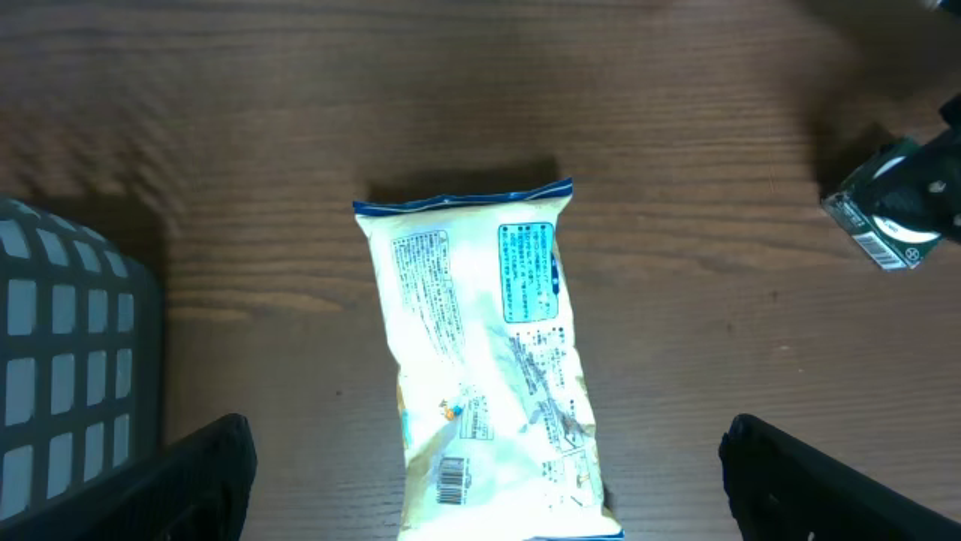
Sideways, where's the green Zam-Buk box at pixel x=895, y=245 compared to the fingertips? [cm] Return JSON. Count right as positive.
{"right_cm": 25.8}
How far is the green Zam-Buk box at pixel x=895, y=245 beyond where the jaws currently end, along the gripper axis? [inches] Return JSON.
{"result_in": 8.2}
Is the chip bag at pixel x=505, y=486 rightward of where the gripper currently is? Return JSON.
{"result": true}
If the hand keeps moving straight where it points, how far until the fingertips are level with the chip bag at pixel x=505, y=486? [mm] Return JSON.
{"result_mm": 117}
